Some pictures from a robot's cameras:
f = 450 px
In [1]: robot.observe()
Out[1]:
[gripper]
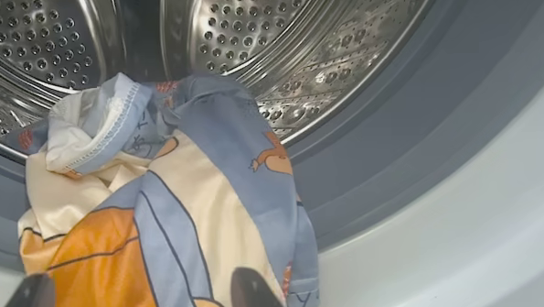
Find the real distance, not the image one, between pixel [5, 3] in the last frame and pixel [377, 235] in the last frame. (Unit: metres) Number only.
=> 0.404
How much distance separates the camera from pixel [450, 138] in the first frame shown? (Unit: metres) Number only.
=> 0.207
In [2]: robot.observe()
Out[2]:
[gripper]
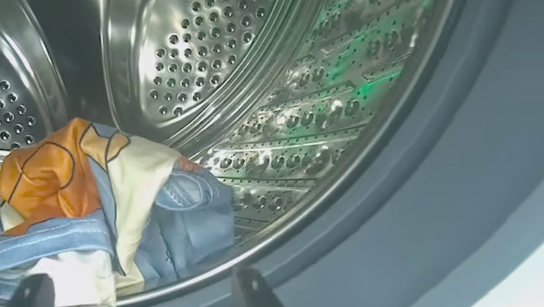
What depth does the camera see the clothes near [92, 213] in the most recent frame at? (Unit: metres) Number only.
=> 0.242
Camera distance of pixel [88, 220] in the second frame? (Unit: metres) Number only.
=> 0.237
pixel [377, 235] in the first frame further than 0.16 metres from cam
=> Yes
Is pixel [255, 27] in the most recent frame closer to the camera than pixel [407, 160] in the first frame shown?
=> No
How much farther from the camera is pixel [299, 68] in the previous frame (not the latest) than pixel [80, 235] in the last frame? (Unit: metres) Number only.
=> 0.268
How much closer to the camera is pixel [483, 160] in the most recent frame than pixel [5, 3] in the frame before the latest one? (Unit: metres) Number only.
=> 0.232
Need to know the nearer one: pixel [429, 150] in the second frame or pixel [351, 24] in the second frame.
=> pixel [429, 150] in the second frame
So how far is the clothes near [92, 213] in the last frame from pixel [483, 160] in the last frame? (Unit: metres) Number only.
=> 0.186
